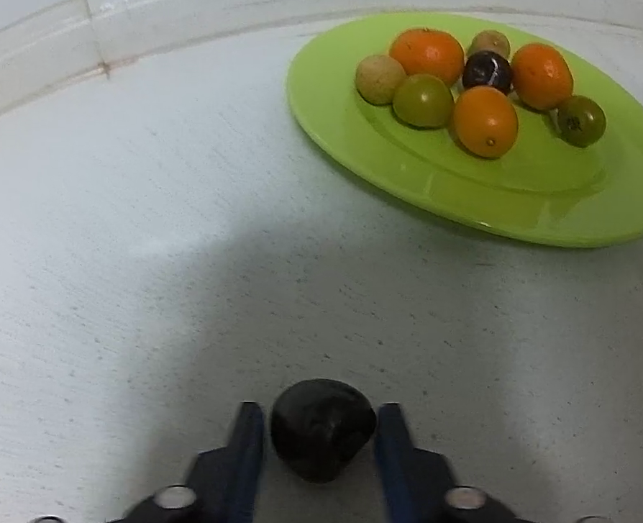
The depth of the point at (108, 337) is 6 in.
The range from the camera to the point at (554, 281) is 6 in.
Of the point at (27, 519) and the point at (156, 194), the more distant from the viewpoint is the point at (156, 194).
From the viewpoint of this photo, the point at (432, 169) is 7 in away.
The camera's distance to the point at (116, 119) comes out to 9 in.
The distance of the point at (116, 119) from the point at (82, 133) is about 1 in.
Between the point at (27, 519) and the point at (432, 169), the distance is 8 in.
